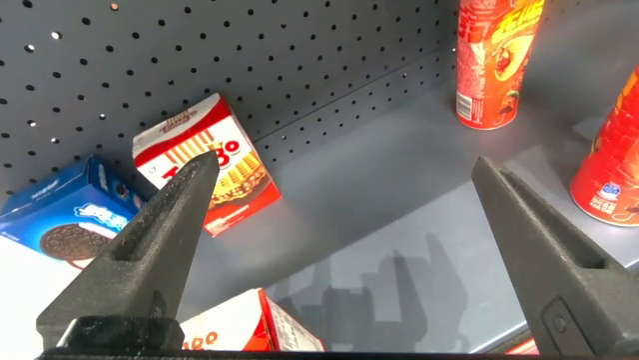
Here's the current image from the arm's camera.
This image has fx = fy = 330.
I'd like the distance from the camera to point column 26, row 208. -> 269 millimetres.
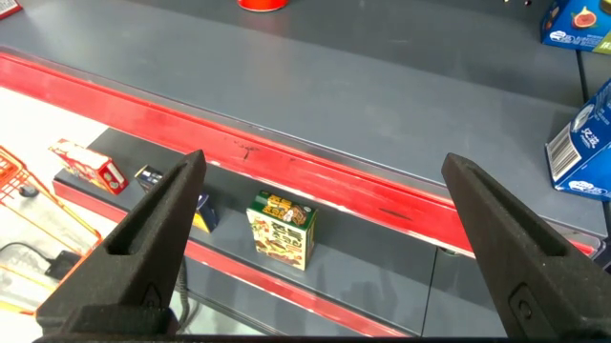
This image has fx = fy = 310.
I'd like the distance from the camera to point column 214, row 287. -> 946 millimetres.
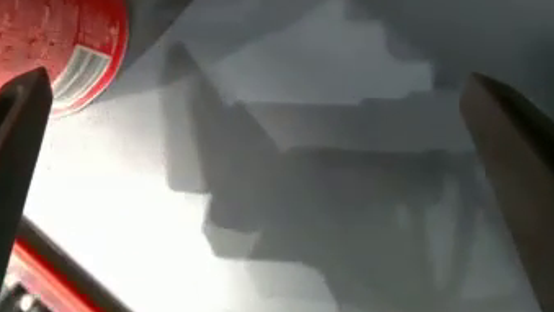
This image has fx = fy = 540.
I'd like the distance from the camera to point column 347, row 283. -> 207 millimetres.
